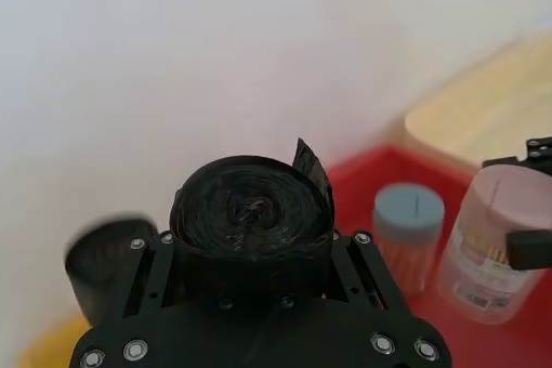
Q: Measure the width of the taller black roll @ <250, 217> from the image.
A: about 5.2 cm
Q: Estimate how far from the lens the taller black roll @ <250, 217> is.
A: about 13.4 cm
